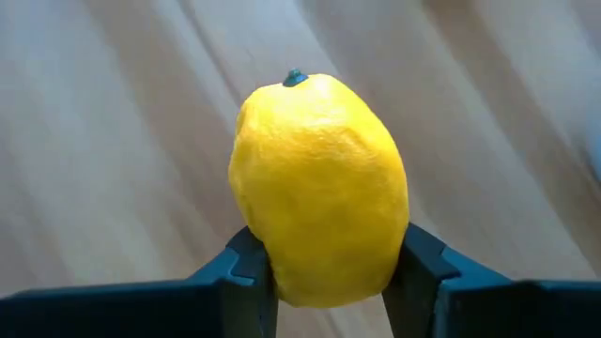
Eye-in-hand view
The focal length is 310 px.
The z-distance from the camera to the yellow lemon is 7.0 cm.
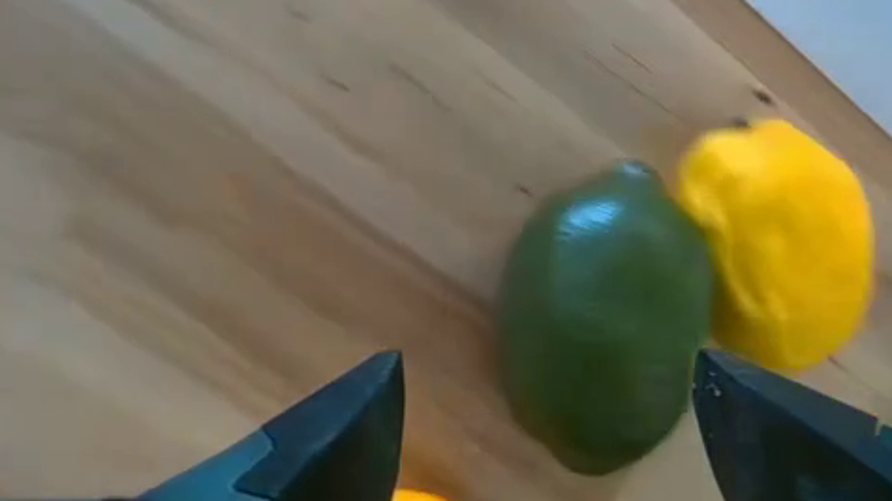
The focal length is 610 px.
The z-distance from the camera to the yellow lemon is 14.3 cm.
